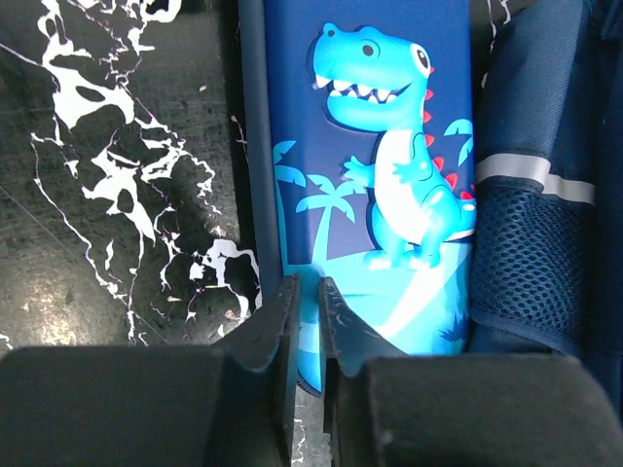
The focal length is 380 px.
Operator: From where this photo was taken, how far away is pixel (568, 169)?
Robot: 162 millimetres
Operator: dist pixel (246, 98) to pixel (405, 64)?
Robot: 65 millimetres
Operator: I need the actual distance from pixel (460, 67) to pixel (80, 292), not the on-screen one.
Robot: 185 millimetres
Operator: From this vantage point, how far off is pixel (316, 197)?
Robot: 144 millimetres
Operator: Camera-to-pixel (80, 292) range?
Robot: 152 millimetres
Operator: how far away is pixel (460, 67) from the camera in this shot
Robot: 162 millimetres
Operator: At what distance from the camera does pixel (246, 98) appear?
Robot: 153 millimetres
